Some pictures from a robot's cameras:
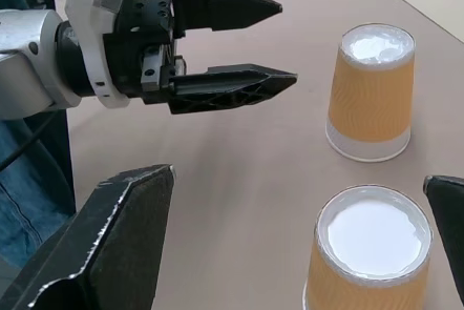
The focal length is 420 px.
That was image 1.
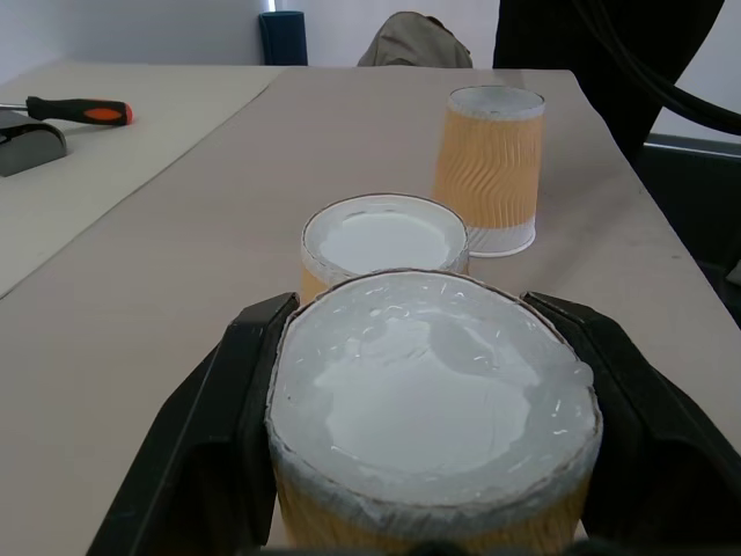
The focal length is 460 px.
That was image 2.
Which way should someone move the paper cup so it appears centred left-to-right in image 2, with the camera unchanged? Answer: left
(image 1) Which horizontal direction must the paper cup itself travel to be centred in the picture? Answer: left
